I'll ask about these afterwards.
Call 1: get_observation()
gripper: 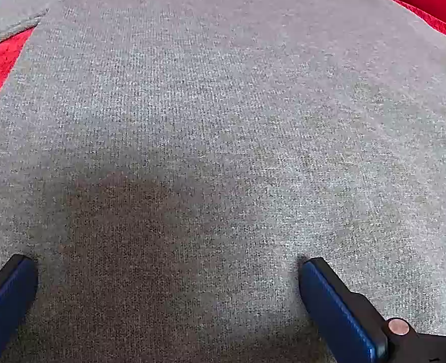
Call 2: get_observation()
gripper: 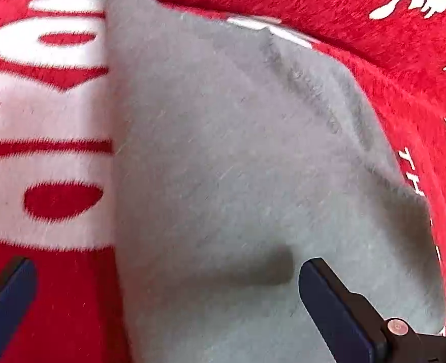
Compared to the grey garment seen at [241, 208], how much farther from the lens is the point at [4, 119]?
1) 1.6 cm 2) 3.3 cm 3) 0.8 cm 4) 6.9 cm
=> 2) 3.3 cm
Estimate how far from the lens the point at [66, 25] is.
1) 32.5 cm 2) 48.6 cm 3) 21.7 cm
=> 3) 21.7 cm
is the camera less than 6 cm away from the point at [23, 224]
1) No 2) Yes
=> 1) No
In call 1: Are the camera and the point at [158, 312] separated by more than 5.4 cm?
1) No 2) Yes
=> 2) Yes
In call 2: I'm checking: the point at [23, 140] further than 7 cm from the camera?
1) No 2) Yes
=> 2) Yes
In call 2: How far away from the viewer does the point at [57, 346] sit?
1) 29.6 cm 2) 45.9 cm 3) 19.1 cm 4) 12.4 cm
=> 4) 12.4 cm
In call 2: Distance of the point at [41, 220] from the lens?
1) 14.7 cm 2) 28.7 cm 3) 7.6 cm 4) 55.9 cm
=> 1) 14.7 cm
